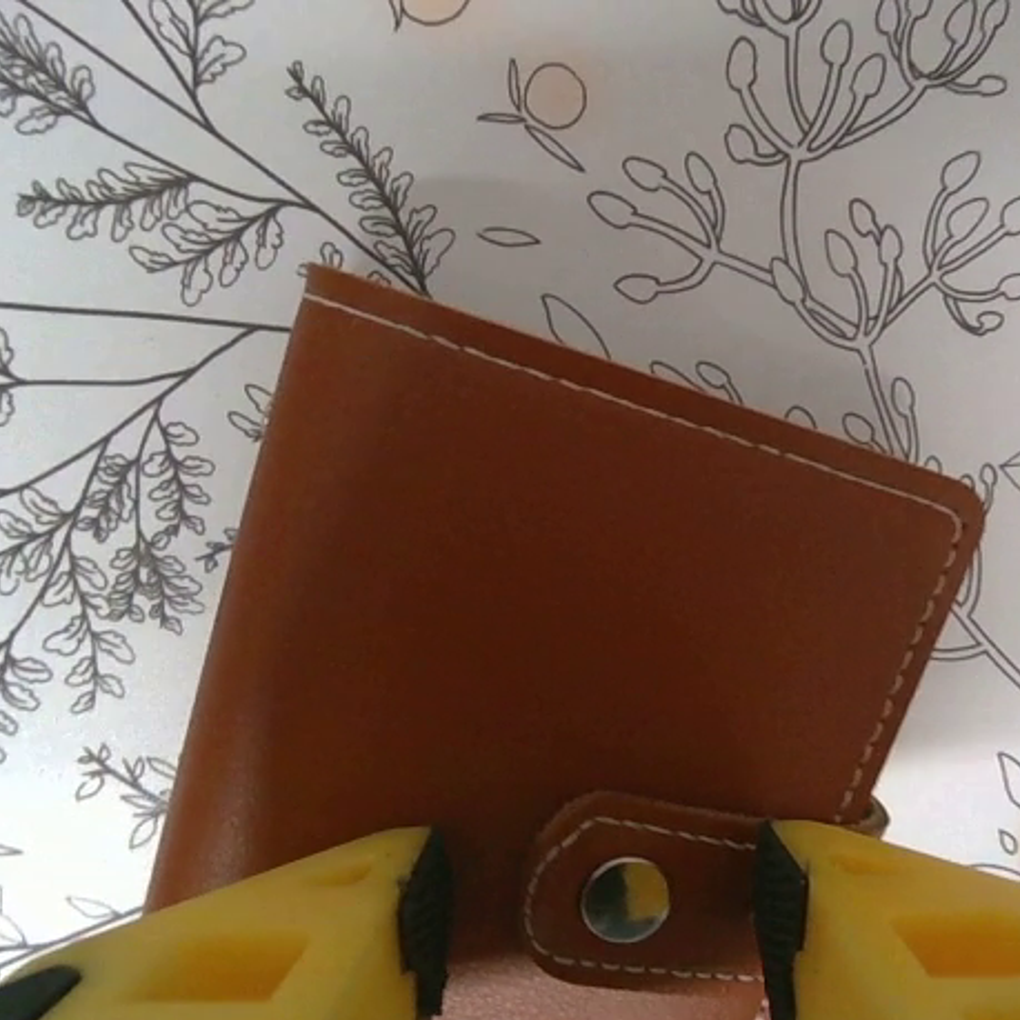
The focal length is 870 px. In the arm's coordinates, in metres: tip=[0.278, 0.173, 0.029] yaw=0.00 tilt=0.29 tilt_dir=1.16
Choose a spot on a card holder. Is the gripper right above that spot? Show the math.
Card holder: at (565, 601)
Spot straight below the gripper: (604, 863)
Gap right in the picture ≈ -0.004 m
Gap up in the picture ≈ 0.030 m
Picture right, in the arm's axes = (cos(yaw), sin(yaw)) = (cos(0.00), sin(0.00)) = (1.000, 0.000)
Picture up, in the arm's axes = (-sin(yaw), cos(yaw)) = (0.000, 1.000)
Move = gap right * picture right + gap up * picture up = -0.004 * (1.000, 0.000) + 0.030 * (0.000, 1.000) = (-0.004, 0.030) m
New position = tip + move = (0.278, 0.173) + (-0.004, 0.030) = (0.274, 0.203) m
Length of the move = sqrt((-0.004)^2 + 0.030^2) = 0.030 m
Lined up (within 0.02 m)? 0.030 >= 0.02, so no
